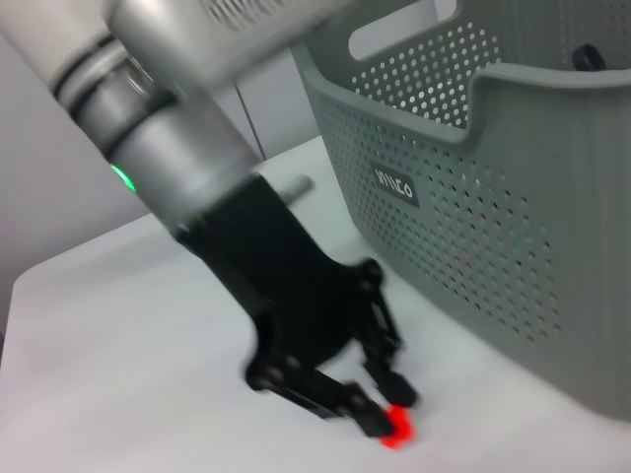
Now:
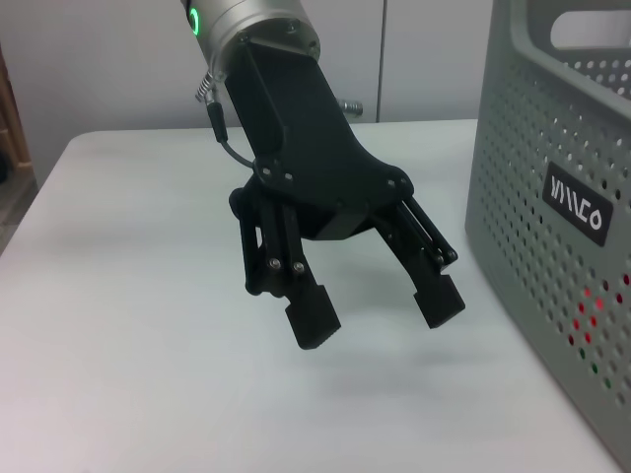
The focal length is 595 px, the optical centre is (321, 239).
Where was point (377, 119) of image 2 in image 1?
[264, 158]
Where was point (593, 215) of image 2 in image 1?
[405, 188]
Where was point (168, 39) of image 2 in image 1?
[60, 167]
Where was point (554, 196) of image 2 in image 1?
[382, 182]
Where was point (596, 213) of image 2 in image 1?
[406, 186]
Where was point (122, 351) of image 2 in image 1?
[121, 433]
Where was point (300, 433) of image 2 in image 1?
[274, 431]
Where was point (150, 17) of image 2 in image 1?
[37, 155]
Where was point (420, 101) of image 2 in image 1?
[293, 129]
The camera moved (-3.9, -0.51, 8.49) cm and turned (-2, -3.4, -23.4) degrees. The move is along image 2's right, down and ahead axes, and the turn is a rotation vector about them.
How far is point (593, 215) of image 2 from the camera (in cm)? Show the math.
Same point in image 1: (405, 188)
Lens distortion: small
Corrected for the turn = (405, 188) rotated by (2, 3.4, 23.4) degrees = (458, 212)
Parallax in x = 458 - 593 = -135 px
Pixels from centre = 458 - 321 = 137 px
Depth = (focal length * move right - pixels from centre * move ahead) / parallax = (595 * (-3.9) - 137 * 8.49) / (-135) = (-2320.5 - 1163.13) / (-135) = -3483.63 / (-135) = 25.8 cm
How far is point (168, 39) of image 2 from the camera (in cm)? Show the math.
Same point in image 1: (60, 167)
Lens distortion: small
Corrected for the turn = (60, 167) rotated by (2, 3.4, 23.4) degrees = (151, 59)
Parallax in y = 59 - 39 = 20 px
Pixels from centre = 59 - 239 = -180 px
Depth = (focal length * move down - pixels from centre * move ahead) / parallax = (595 * (-0.51) - (-180) * 8.49) / 20 = (-303.45 - (-1528.2)) / 20 = 1224.75 / 20 = 61.2 cm
